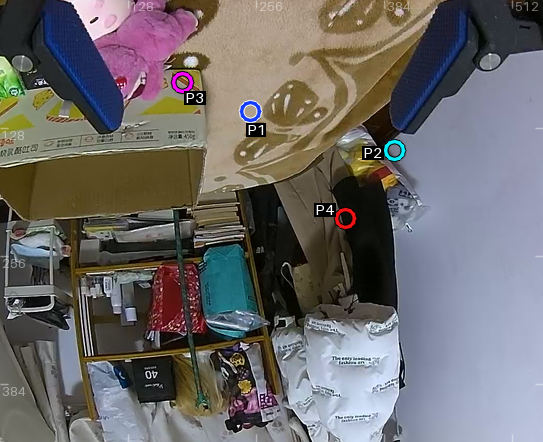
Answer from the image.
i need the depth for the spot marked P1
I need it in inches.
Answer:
~16.9 inches
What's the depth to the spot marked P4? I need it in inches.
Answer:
~44.9 inches
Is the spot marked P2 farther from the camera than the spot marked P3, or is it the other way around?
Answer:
the spot marked P2
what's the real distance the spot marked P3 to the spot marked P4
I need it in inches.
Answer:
~36.0 inches
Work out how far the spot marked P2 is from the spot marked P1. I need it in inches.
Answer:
~40.2 inches
